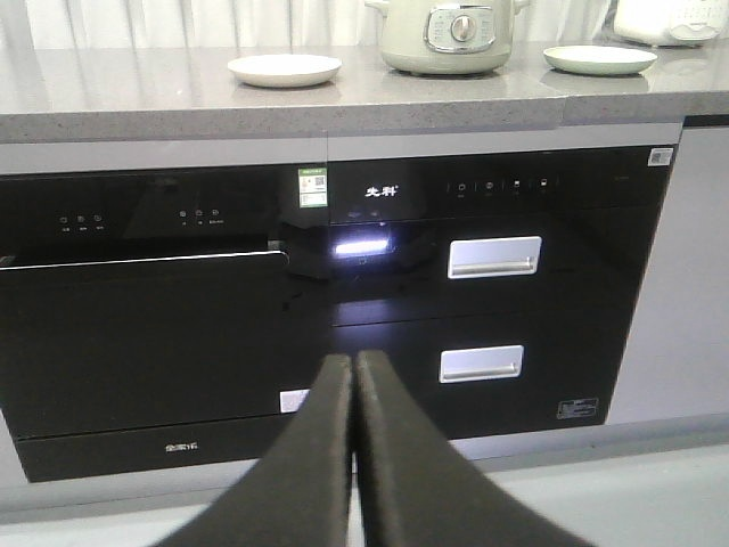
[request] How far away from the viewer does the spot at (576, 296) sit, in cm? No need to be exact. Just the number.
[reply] 106
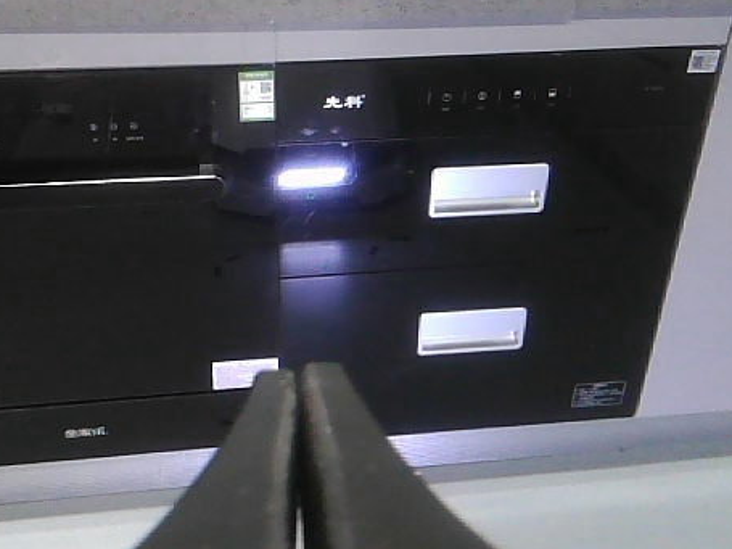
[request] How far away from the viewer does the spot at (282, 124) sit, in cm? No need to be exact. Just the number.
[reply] 100
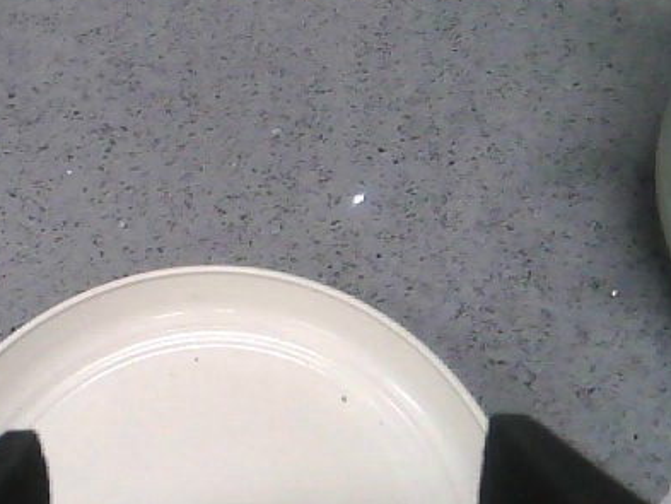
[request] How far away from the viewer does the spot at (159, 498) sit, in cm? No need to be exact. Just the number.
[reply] 28
